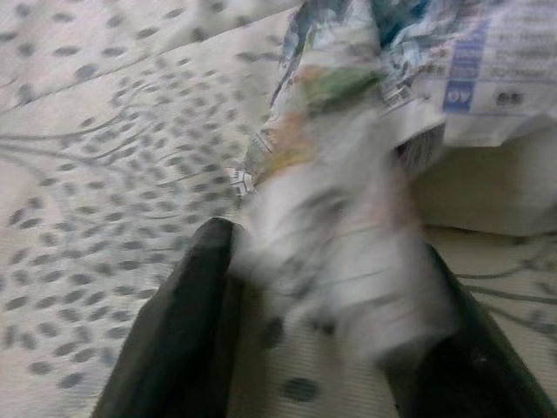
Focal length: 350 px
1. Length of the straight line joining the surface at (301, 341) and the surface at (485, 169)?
0.057 metres.
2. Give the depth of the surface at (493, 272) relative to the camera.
0.094 metres.
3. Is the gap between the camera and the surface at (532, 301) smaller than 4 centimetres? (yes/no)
No.
